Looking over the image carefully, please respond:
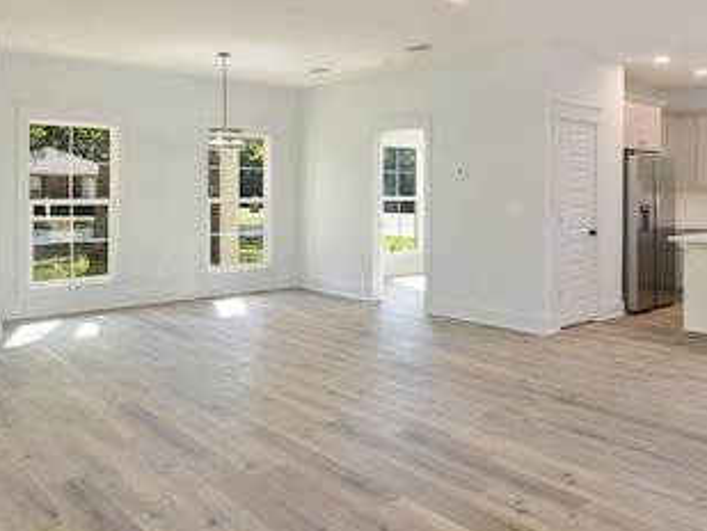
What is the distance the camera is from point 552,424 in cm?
399

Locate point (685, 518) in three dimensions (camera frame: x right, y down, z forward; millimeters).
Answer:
(1406, 1066, 2825)

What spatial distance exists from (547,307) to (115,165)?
5170 mm

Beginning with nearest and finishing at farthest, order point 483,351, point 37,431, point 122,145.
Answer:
1. point 37,431
2. point 483,351
3. point 122,145

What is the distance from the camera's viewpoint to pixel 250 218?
376 inches

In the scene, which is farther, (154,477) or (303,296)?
(303,296)

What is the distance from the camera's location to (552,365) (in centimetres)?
526

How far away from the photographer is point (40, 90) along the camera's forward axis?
7723 millimetres

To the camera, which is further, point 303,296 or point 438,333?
point 303,296

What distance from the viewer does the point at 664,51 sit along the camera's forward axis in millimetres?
6207

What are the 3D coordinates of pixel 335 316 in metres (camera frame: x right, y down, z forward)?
(-0.15, 0.53, 7.57)

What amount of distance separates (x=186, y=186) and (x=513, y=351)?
4.87 metres

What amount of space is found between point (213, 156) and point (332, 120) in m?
1.58

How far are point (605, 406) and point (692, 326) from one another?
256 centimetres

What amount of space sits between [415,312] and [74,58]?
4.58m

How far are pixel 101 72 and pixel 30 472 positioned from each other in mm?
5468

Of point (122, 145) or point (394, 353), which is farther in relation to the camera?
point (122, 145)

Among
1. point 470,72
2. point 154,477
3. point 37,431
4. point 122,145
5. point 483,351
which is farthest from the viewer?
point 122,145

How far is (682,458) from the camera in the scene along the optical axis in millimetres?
3403

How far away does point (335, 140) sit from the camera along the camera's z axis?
29.6ft

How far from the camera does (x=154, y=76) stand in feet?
27.6

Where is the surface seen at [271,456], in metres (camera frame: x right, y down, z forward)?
(-0.39, 0.97, 3.79)

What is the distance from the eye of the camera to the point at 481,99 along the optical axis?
6.77 metres
